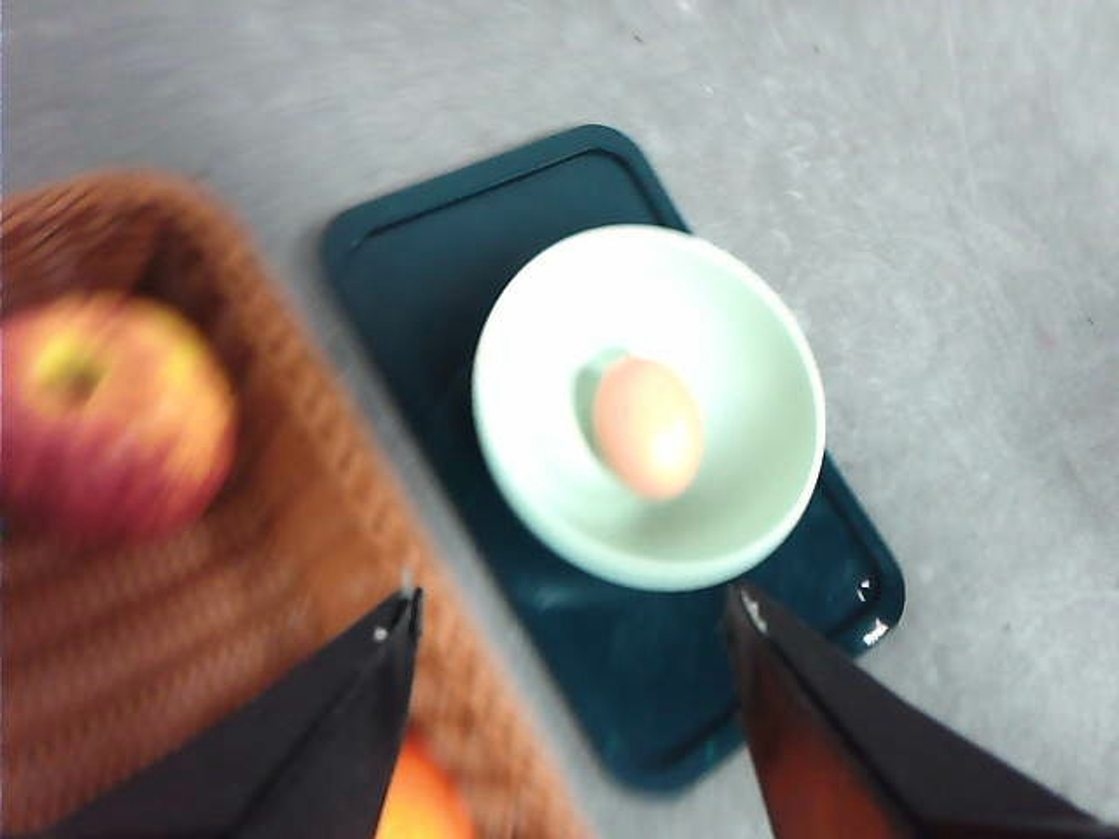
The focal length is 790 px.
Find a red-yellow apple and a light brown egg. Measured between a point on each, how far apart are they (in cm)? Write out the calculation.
Red-yellow apple: pixel (118, 441), depth ≈ 21.8 cm
Light brown egg: pixel (647, 411), depth ≈ 35.0 cm
Gap in the image plane ≈ 15.6 cm
Depth gap = 35.0 − 21.8 = 13.2 cm
Straight-line distance = √(gap in the image plane² + depth gap²) = √(15.6² + 13.2²) = 20.4 cm
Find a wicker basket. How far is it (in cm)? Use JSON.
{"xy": [137, 645], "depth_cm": 26.5}
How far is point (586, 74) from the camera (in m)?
0.402
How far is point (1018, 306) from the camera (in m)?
0.447
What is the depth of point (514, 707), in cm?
24.6
